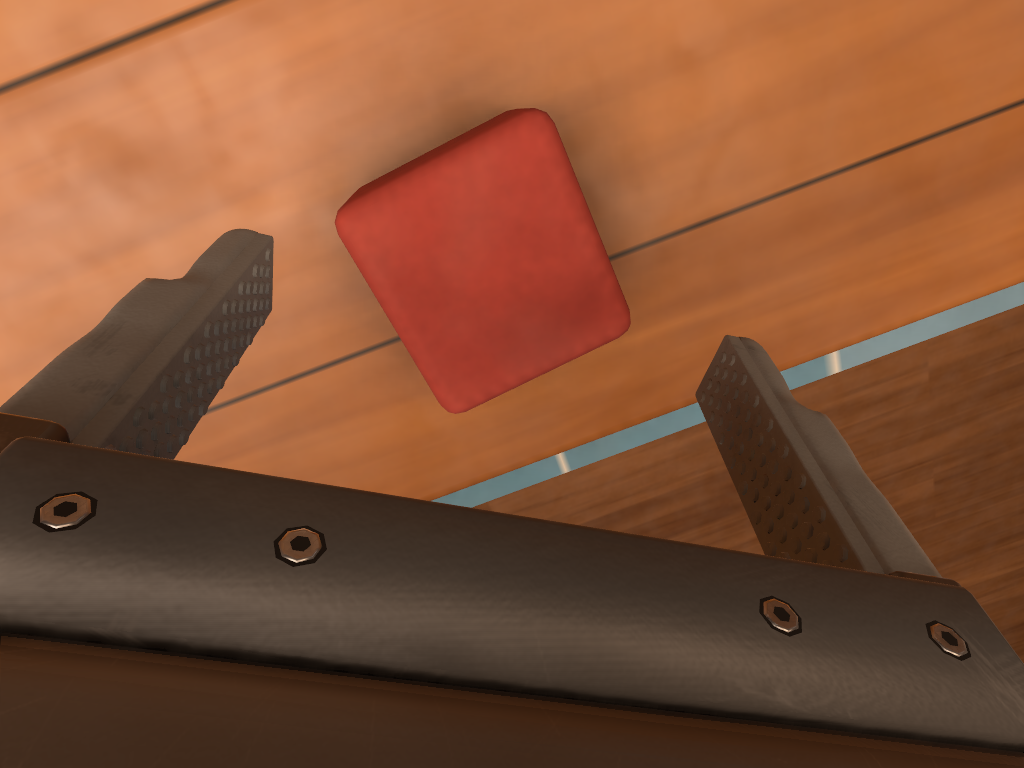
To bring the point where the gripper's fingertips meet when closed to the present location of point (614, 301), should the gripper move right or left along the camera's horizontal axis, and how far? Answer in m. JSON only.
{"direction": "right", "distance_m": 0.039}

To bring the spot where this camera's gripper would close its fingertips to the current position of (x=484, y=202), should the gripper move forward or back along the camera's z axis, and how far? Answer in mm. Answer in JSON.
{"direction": "forward", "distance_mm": 45}

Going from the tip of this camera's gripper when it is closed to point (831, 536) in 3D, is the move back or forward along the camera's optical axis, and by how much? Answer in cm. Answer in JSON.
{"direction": "back", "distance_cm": 4.9}

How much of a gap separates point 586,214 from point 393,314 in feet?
0.243

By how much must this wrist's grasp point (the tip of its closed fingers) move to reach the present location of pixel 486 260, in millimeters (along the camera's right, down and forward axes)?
(-6, -26, 53)

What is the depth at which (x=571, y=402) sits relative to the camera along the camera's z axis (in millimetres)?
298

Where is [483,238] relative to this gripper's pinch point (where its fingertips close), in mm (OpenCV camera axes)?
(-7, -33, 49)

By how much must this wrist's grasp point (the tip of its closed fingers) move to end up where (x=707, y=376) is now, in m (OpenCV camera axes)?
(0.054, 0.014, 0.008)

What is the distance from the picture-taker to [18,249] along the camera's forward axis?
240mm

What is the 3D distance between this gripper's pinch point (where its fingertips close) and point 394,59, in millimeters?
139

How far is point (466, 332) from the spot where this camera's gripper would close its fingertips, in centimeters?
6.4

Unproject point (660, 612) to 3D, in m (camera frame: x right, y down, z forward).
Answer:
(0.015, 0.023, 0.062)

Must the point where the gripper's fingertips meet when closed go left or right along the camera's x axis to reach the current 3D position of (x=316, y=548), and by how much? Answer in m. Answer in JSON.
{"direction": "left", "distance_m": 0.016}

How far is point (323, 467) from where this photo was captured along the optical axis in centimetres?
29.6

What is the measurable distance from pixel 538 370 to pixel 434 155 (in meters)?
0.082

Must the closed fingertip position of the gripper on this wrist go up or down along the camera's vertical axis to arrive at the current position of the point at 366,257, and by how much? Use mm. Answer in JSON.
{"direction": "up", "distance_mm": 26}

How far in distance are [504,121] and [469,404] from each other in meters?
0.098

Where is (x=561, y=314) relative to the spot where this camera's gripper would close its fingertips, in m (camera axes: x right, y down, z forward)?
(0.020, -0.009, 0.064)

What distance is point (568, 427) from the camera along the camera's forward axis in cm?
30.4

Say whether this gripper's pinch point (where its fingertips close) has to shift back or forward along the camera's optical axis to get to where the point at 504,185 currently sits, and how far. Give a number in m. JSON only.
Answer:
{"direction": "forward", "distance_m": 0.043}
